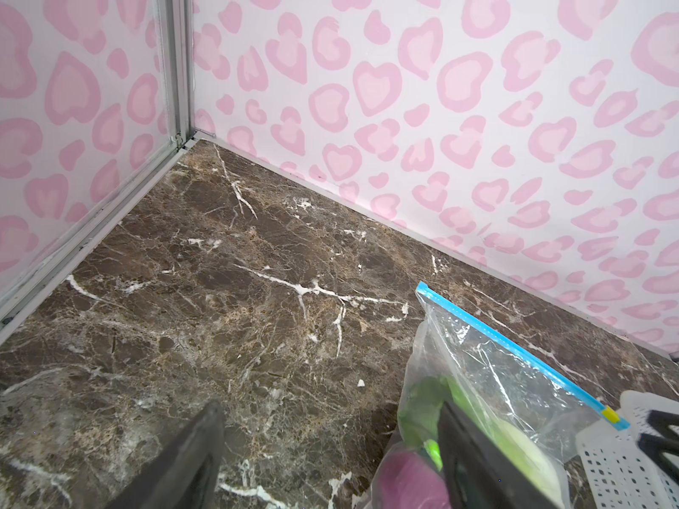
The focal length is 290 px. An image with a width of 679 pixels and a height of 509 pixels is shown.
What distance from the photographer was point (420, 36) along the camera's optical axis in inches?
14.99

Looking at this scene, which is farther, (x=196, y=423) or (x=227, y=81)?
(x=227, y=81)

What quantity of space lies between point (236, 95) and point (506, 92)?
417mm

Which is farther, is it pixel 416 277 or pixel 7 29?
pixel 416 277

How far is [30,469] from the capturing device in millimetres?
228

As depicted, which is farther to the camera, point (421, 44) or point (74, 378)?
point (421, 44)

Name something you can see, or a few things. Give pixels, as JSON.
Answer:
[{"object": "blue zipper", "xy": [505, 342]}]

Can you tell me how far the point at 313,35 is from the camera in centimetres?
39.9

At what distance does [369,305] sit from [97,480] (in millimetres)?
346

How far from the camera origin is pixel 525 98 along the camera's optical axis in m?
0.41

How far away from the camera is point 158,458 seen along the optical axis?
0.07m

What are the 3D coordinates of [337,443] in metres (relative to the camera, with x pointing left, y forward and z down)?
(0.004, 0.326, 0.202)

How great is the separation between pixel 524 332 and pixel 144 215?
656 millimetres

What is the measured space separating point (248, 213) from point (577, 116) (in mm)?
497

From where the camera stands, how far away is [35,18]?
0.25 m

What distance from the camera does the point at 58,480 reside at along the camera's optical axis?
23.1 centimetres

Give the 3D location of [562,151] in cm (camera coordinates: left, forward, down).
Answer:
(-33.8, 44.7, -14.6)

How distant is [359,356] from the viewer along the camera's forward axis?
39.4cm
